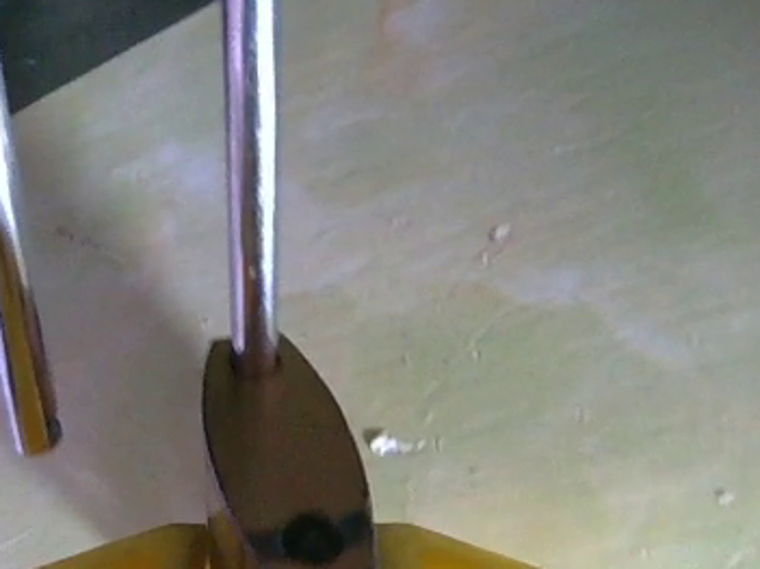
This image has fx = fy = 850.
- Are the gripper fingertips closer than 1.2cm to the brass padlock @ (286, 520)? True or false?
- false
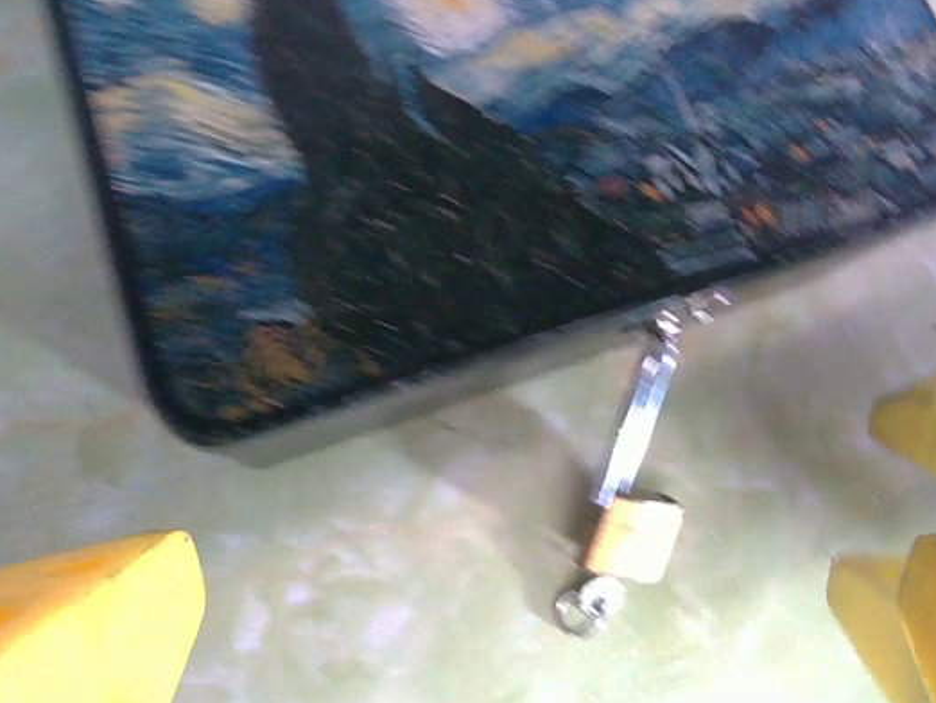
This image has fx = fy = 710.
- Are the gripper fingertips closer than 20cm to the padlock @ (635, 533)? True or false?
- true
